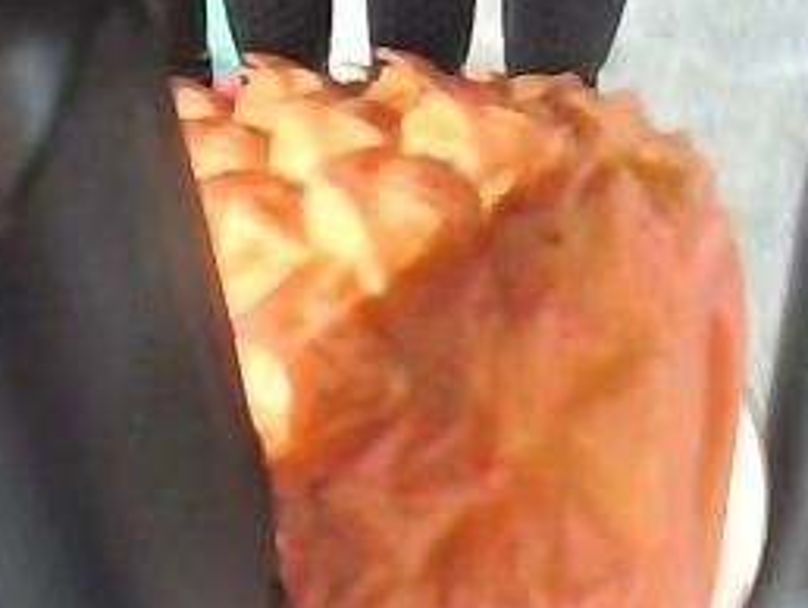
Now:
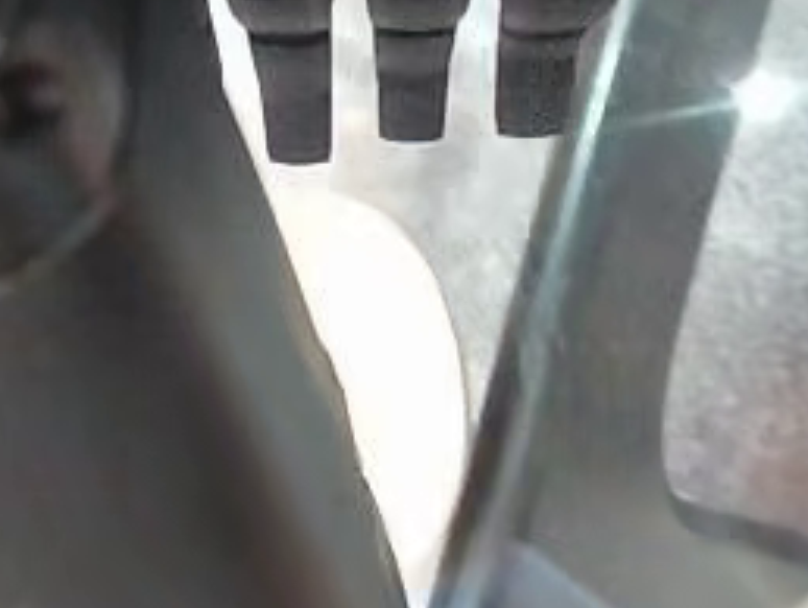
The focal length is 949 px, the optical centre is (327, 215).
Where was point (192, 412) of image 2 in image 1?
on the gripper
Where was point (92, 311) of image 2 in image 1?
on the gripper
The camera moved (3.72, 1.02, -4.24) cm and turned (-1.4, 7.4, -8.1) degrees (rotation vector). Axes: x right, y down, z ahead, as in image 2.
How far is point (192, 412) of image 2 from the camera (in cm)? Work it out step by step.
Match in image 1: it moves with the camera, so can't triangulate
Depth ≈ 7.2 cm
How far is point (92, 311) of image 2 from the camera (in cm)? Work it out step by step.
Match in image 1: it moves with the camera, so can't triangulate
Depth ≈ 6.5 cm
